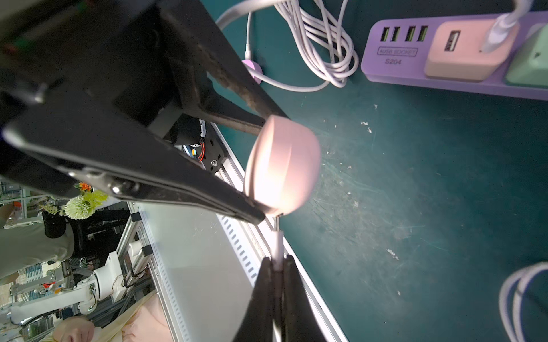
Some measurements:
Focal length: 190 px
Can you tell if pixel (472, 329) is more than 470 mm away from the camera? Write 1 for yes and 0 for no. 0
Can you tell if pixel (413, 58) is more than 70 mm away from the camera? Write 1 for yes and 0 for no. 1
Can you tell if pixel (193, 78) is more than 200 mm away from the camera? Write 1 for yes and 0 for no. 0
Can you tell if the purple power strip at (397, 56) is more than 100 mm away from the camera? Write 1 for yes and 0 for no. 1
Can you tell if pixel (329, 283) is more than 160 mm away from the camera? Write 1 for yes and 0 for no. 1
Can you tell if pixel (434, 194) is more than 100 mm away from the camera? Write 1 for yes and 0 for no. 1
